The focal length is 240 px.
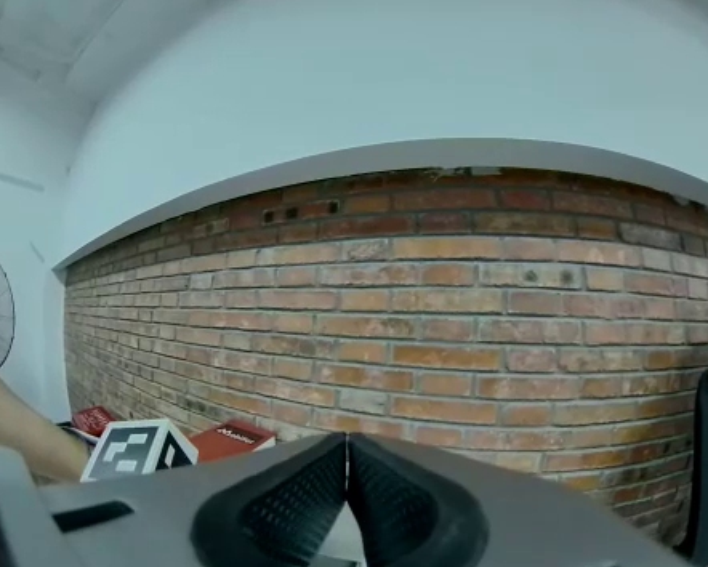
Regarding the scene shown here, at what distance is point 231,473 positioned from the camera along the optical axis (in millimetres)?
59

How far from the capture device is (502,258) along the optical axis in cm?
45.6

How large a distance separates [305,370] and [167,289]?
2.045 ft

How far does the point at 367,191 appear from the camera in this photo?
1.854 ft

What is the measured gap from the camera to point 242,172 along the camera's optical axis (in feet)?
1.674

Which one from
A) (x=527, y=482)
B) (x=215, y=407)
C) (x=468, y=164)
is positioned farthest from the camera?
(x=215, y=407)

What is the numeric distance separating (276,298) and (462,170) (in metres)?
0.540

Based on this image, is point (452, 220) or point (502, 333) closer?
point (502, 333)

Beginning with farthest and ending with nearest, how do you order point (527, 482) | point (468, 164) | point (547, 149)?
point (468, 164) → point (547, 149) → point (527, 482)

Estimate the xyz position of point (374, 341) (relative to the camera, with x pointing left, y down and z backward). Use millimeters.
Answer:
(-43, 126, -511)

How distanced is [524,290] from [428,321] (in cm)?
21.0

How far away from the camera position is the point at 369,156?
460mm

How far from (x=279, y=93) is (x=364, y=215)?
0.376m

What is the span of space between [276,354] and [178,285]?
18.47 inches

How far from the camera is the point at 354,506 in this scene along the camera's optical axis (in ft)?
0.280

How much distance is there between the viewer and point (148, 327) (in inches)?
30.34

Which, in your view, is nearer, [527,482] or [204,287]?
[527,482]

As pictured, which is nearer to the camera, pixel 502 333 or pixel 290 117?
pixel 502 333

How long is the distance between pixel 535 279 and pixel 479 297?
0.414ft

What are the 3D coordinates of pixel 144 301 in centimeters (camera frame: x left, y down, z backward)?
(83.9, 5.8, -79.4)

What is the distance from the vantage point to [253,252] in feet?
2.103

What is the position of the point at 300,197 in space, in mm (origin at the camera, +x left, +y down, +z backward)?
(140, -227, -619)

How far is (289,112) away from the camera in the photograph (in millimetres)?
491
